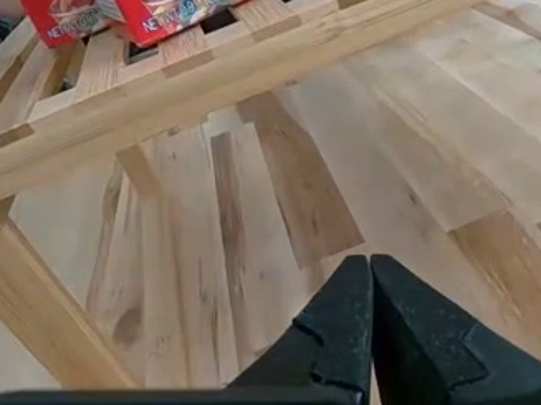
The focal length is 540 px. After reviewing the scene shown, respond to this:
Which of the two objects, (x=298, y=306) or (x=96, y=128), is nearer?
(x=96, y=128)

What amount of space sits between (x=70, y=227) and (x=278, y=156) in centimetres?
18.7

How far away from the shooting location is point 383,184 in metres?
0.36

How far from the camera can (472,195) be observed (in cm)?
32.2

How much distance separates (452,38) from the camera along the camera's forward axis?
1.701 feet

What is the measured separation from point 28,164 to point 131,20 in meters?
0.05

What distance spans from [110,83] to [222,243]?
0.743 ft

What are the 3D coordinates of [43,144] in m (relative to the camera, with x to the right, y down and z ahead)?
(-0.063, -0.016, 0.157)

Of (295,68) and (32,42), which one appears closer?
(295,68)

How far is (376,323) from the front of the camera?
0.279ft

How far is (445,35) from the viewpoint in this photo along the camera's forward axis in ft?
1.73

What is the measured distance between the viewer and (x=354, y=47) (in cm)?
15.9

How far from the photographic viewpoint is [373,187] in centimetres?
36.5

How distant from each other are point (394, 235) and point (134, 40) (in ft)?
0.67

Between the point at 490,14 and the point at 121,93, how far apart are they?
19.61 inches

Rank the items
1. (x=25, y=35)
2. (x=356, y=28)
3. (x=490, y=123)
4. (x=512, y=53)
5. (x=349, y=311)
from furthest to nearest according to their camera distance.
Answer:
(x=512, y=53) → (x=490, y=123) → (x=25, y=35) → (x=356, y=28) → (x=349, y=311)

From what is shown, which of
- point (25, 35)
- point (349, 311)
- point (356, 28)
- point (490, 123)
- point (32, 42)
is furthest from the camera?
point (490, 123)

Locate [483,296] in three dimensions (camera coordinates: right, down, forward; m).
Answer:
(0.107, 0.047, 0.260)

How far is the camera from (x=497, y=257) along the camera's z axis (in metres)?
0.28

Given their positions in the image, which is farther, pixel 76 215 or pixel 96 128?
pixel 76 215

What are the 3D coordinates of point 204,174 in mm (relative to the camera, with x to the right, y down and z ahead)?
(-55, -24, 466)

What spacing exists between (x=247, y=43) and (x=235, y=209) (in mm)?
254

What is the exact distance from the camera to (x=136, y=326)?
1.108 ft
